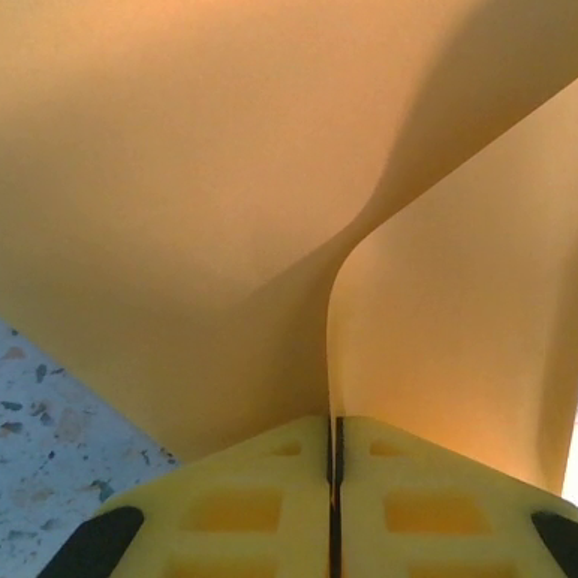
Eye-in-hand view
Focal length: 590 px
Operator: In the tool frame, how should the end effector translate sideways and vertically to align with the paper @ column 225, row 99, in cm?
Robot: left 1.6 centimetres, up 5.3 centimetres
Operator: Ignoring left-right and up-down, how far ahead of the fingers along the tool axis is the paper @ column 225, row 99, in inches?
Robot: 0.5 inches
